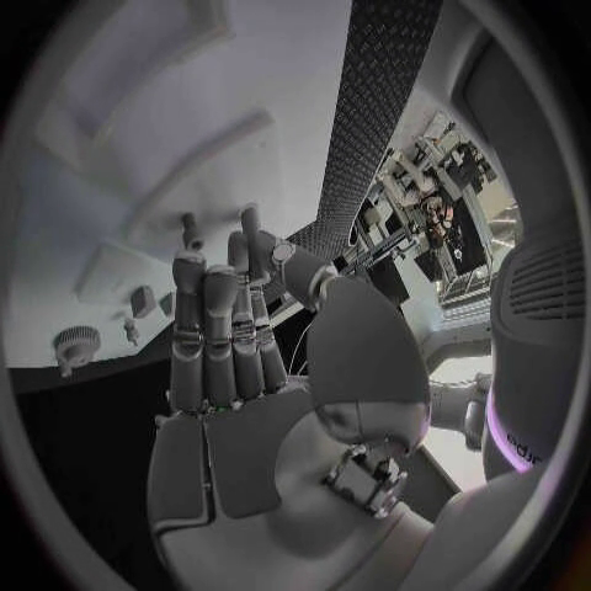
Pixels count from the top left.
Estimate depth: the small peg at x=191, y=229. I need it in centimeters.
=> Around 9.0 cm
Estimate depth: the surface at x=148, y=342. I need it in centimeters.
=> Around 23.0 cm
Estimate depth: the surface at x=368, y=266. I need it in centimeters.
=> Around 116.5 cm
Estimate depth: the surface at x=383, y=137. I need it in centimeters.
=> Around 13.9 cm
